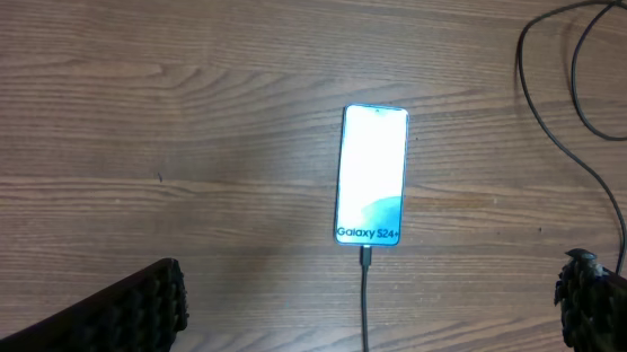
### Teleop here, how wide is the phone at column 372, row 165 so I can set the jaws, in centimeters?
7.5 centimeters

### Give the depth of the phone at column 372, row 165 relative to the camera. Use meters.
0.419 meters

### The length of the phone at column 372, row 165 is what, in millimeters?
157 millimeters

